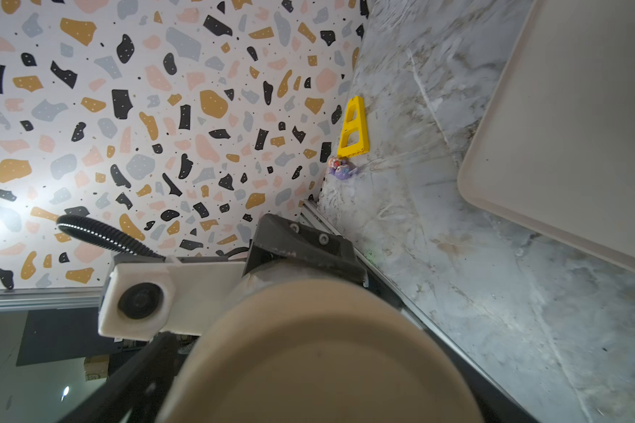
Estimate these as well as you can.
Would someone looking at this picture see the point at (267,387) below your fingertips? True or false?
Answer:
True
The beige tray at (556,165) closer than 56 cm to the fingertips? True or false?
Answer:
True
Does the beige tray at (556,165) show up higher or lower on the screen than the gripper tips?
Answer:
Higher
